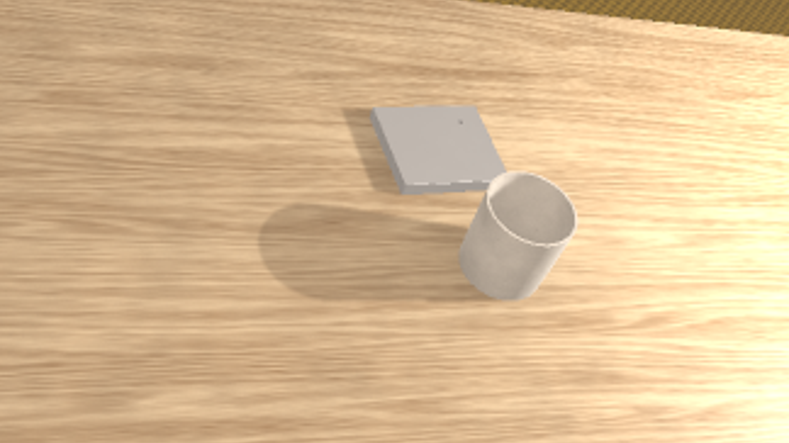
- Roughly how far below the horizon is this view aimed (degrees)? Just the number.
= 46
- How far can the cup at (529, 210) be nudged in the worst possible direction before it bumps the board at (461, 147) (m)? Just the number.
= 0.048
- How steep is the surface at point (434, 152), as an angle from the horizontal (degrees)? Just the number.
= 0
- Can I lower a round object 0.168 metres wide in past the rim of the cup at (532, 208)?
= no
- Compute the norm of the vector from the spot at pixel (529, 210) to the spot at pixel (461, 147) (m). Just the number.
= 0.109
